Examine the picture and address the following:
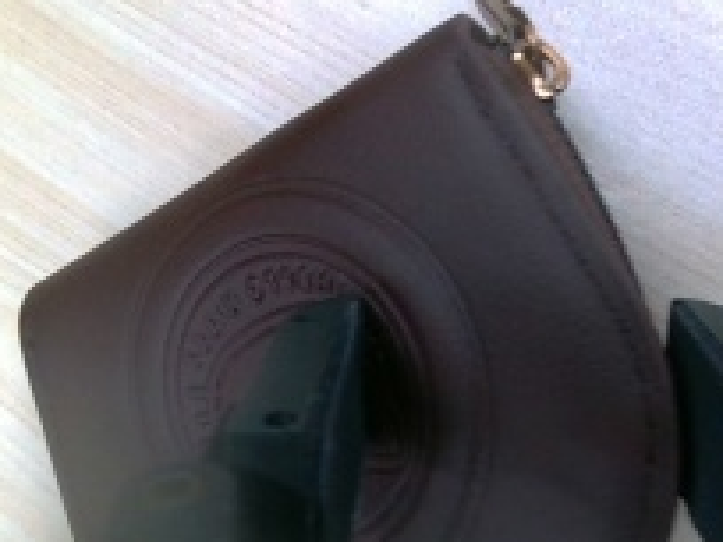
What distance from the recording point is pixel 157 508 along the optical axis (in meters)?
0.068

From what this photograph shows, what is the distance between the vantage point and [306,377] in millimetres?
81

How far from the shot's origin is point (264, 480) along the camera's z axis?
0.072 m

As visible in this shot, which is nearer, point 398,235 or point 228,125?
point 398,235

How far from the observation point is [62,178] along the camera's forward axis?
16.9 cm

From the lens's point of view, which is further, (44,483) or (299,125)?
(44,483)

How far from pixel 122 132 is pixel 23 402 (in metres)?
0.064

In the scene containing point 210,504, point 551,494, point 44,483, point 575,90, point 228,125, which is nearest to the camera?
point 210,504

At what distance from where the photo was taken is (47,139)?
0.170 m

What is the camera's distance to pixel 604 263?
0.343 ft

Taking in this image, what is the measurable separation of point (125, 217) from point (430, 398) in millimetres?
82

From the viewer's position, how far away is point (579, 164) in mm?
109

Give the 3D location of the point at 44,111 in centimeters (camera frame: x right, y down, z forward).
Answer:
(-6.5, -3.3, 16.9)

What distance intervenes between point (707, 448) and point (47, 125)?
0.144 metres

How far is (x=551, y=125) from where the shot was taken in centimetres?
10.9

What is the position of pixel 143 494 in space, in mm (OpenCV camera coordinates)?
(-19, 20, 70)

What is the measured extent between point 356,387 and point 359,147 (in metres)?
0.042

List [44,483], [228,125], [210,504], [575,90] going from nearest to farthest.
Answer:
[210,504] → [575,90] → [228,125] → [44,483]

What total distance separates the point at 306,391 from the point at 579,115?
3.03 inches

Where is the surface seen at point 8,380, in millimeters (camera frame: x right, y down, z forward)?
(-77, 24, 177)

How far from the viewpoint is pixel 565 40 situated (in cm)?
12.9

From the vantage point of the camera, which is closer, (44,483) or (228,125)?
(228,125)

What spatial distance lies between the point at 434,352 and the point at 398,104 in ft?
0.122
